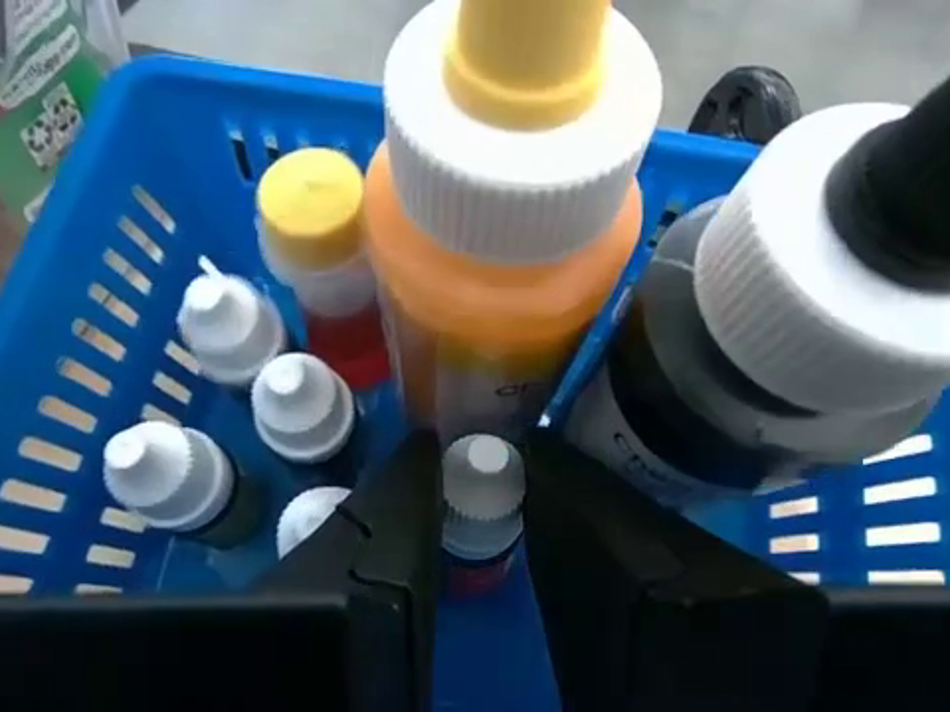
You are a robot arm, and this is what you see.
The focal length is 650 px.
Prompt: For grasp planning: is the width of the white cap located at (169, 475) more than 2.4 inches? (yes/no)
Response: No

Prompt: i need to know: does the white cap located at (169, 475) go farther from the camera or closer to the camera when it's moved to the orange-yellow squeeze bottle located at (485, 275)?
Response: closer

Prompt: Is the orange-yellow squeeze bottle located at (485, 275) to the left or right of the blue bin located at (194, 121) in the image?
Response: right

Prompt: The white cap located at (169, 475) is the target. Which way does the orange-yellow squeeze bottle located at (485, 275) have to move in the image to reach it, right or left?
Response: left

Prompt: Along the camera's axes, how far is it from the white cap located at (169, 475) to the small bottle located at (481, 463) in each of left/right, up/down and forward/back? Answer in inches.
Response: right by 2.1, then up by 0.2, then back by 0.8

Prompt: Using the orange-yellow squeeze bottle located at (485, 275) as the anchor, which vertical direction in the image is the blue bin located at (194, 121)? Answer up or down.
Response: up

